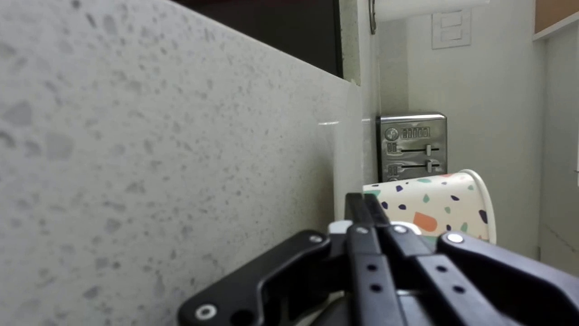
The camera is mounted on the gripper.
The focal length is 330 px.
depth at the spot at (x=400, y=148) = 95.3 centimetres
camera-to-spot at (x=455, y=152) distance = 118.3 centimetres
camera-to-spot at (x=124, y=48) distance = 8.5 centimetres
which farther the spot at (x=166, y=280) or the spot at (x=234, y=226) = the spot at (x=234, y=226)
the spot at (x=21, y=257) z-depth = 6.1 centimetres
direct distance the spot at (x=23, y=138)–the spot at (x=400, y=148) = 96.2 centimetres
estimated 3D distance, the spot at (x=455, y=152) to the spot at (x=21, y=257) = 129.1 centimetres
